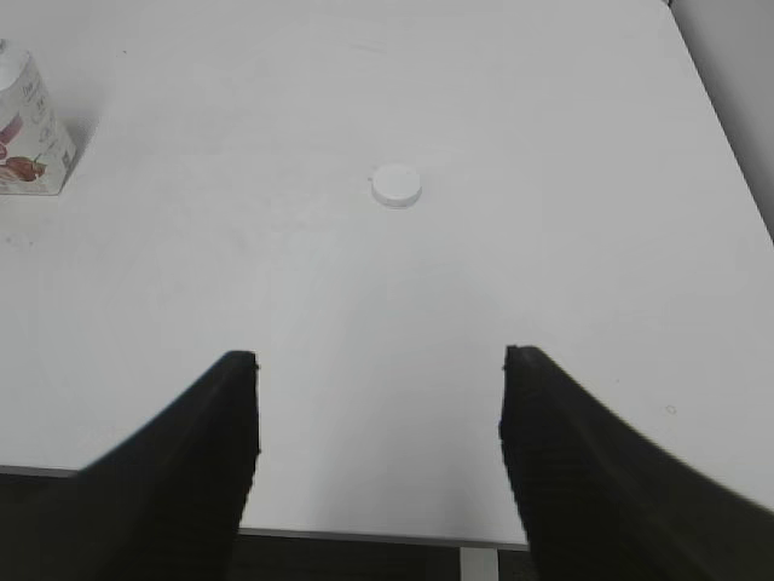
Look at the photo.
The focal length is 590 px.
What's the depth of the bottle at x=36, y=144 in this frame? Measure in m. 0.413 metres
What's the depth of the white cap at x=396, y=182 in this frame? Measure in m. 0.472 metres
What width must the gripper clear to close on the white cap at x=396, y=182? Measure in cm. 3.8 centimetres
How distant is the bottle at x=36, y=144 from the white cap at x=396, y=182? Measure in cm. 25.6 centimetres
